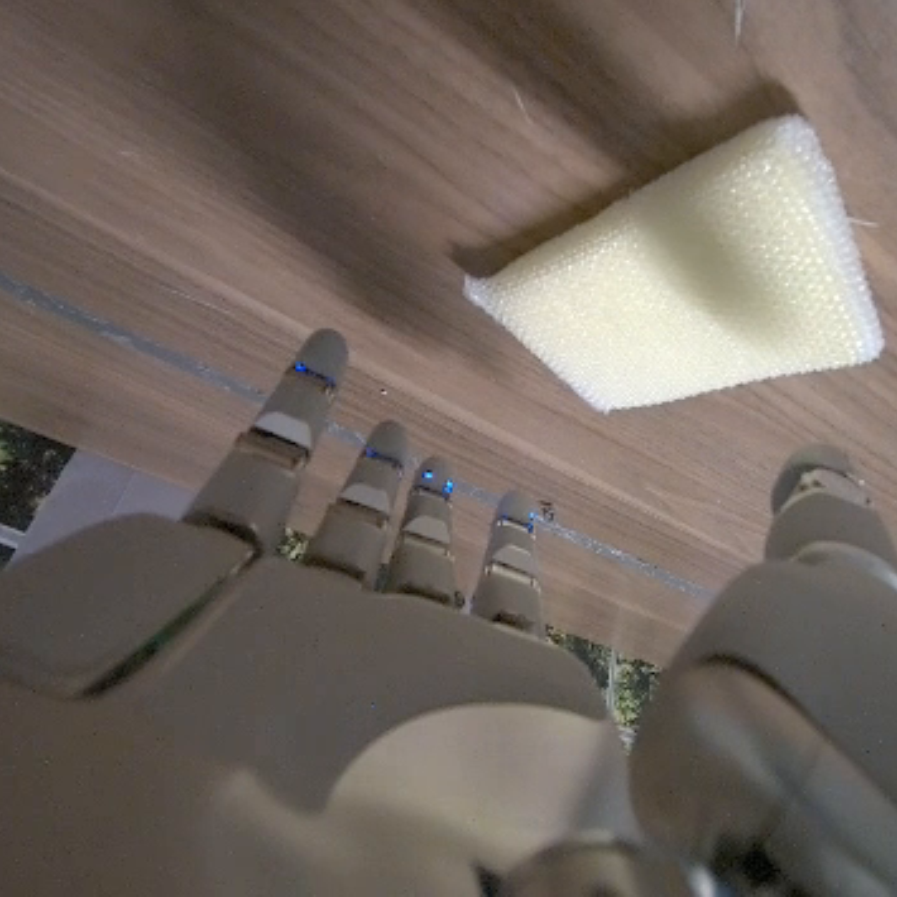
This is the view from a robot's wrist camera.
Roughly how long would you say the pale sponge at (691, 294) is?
The longest visible dimension of the pale sponge at (691, 294) is 94 millimetres.

